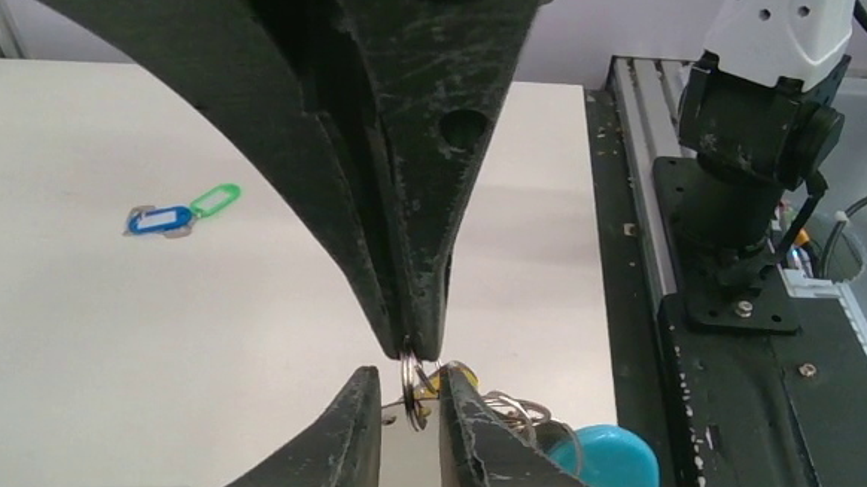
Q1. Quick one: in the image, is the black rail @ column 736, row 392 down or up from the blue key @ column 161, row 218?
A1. down

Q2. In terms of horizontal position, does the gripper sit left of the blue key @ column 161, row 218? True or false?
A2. false

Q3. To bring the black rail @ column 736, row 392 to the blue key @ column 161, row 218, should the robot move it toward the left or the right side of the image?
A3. left

